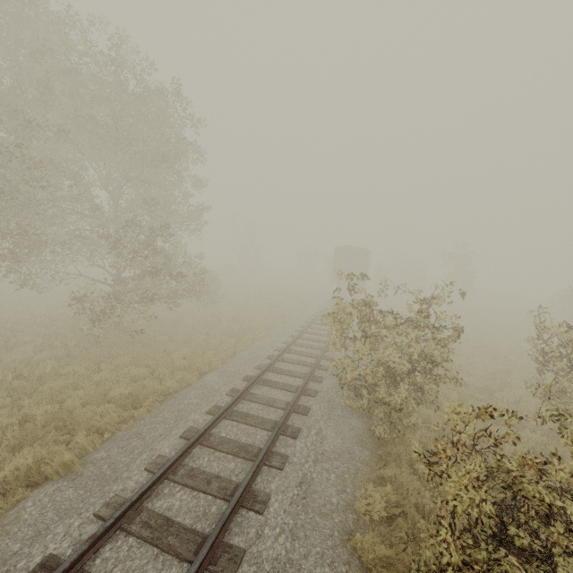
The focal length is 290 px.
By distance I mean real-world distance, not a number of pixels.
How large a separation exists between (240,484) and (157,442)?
2.46 meters

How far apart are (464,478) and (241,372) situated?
8.18 metres

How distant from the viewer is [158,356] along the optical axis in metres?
11.8

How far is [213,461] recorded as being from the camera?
5.92 meters

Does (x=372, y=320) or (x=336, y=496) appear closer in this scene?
(x=336, y=496)

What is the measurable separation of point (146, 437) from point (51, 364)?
613 cm

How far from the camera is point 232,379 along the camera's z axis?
9680 millimetres

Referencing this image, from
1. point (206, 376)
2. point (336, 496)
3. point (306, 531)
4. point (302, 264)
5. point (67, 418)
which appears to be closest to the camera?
point (306, 531)

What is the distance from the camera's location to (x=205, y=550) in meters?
4.00

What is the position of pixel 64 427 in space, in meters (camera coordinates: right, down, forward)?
(-5.89, 3.74, 7.59)

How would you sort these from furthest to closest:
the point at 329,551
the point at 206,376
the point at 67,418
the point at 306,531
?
the point at 206,376 > the point at 67,418 > the point at 306,531 > the point at 329,551

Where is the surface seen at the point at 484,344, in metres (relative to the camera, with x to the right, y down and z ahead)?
(11.64, 3.39, 16.81)

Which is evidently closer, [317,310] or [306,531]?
[306,531]

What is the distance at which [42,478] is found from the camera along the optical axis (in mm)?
5793

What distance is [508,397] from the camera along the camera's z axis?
1017 centimetres

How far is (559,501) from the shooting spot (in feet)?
7.94

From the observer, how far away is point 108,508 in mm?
4680

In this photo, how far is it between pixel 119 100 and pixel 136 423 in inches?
463

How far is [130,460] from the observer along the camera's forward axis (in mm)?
5980

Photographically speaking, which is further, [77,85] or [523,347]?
[523,347]
